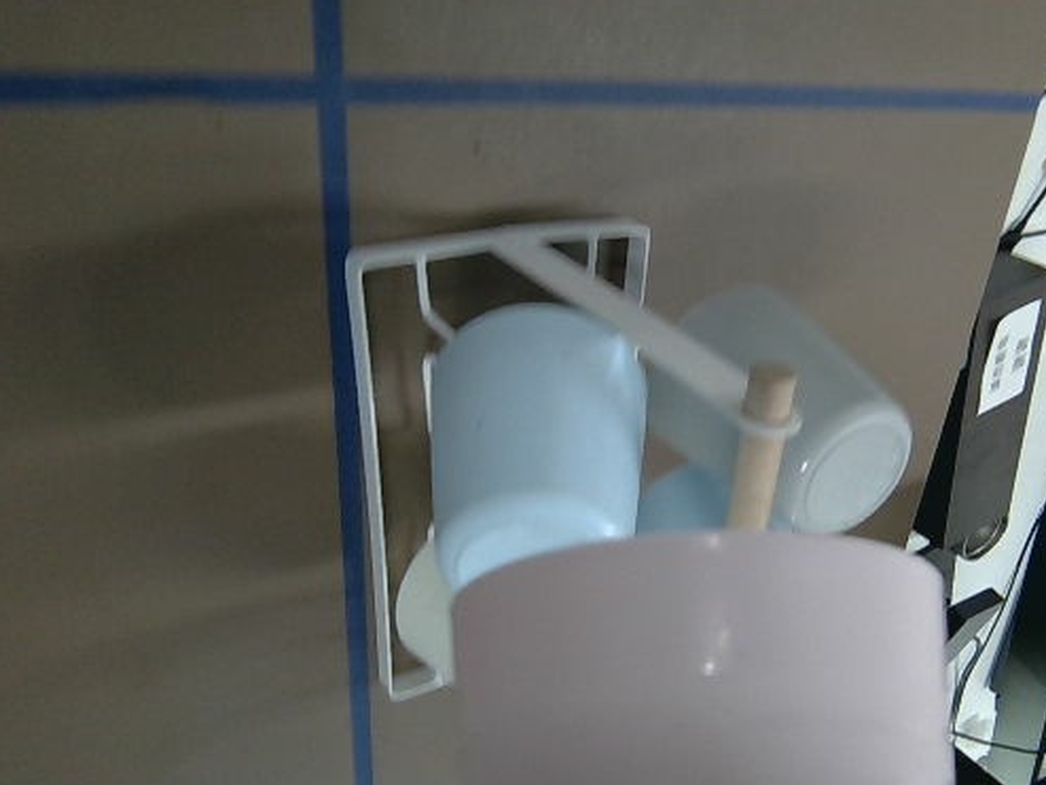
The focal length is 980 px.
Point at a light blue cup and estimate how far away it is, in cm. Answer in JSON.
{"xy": [538, 388], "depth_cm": 30.5}
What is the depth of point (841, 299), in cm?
53.5
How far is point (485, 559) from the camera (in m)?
0.295
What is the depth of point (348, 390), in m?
0.400
